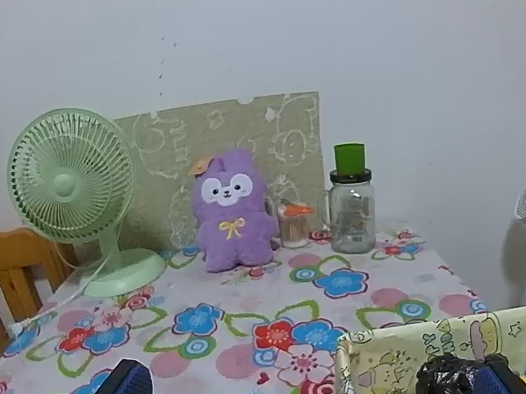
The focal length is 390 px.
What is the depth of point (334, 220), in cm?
69.5
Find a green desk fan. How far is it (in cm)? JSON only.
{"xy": [71, 159], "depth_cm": 49.3}
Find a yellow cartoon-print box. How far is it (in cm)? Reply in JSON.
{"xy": [376, 363], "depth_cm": 31.8}
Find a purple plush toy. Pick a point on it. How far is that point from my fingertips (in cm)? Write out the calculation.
Where the fingertips would meet: at (314, 361), depth: about 12.9 cm
Purple plush toy: at (235, 226), depth: about 66.2 cm
Forward = object depth - fingertip depth = 66.2 - 12.9 = 53.3 cm
Right of the fingertips: about -13.1 cm
Down from the fingertips: about -8.2 cm
Total distance = sqrt(forward^2 + right^2 + down^2) = sqrt(53.3^2 + (-13.1)^2 + (-8.2)^2) = 55.5 cm
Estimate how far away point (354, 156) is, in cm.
64.3
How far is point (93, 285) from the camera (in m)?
0.628
